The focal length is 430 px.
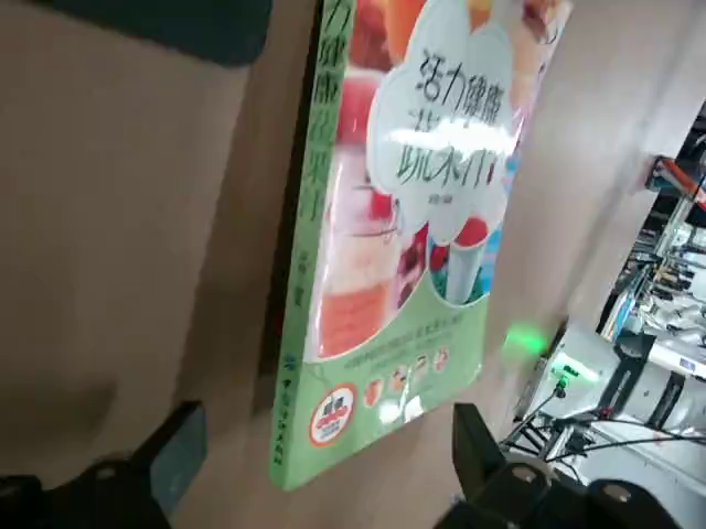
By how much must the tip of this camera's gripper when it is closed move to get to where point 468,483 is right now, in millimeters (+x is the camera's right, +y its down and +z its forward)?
(40, 8, -38)

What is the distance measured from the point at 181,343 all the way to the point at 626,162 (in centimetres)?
74.0

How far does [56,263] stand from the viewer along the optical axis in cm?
11.0

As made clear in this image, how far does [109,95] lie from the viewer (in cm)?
10.4

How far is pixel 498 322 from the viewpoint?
458 millimetres

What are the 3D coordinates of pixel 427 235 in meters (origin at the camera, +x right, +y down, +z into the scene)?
(0.035, -0.017, 0.207)

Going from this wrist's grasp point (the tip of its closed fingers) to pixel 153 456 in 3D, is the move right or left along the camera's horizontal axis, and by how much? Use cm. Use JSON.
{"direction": "left", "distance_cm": 4.2}

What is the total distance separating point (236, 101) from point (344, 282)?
0.075 meters

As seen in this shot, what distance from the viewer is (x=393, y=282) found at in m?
0.195

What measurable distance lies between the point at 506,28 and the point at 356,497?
0.336m

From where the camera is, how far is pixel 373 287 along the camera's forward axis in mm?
183

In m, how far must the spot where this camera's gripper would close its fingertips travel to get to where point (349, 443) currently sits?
0.057

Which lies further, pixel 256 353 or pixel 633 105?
pixel 633 105

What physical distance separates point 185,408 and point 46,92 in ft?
0.304

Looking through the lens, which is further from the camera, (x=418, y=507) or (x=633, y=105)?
(x=633, y=105)

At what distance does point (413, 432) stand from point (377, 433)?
0.179 m

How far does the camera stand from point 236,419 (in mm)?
189

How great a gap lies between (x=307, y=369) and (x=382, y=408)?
0.231 feet

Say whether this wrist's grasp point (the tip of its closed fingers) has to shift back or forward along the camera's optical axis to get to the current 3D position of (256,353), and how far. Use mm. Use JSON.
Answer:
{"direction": "forward", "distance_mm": 26}

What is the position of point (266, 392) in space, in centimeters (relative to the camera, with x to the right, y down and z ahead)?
(-4.1, 5.7, 19.8)

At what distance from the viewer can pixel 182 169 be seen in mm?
126

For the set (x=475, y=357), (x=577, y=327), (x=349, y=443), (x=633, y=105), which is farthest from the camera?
(x=577, y=327)

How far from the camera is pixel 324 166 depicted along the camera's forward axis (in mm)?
145

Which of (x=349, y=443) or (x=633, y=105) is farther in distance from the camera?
(x=633, y=105)

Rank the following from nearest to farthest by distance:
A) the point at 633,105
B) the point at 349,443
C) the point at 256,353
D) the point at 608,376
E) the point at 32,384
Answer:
the point at 32,384, the point at 256,353, the point at 349,443, the point at 633,105, the point at 608,376

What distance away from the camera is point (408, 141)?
0.173 metres

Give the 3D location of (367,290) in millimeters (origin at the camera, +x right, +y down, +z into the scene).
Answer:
(5, 8, 181)
